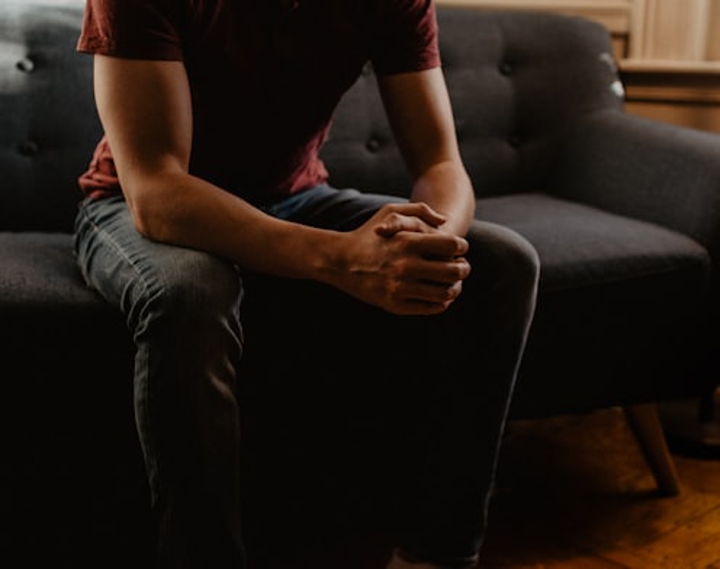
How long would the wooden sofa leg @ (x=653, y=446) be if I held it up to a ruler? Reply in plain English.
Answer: Lengthwise, the wooden sofa leg @ (x=653, y=446) comes in at around 0.6 ft.
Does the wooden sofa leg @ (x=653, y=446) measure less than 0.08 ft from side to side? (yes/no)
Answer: No
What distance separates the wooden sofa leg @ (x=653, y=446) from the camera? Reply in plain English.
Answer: In camera coordinates, the wooden sofa leg @ (x=653, y=446) has a depth of 9.1 ft.
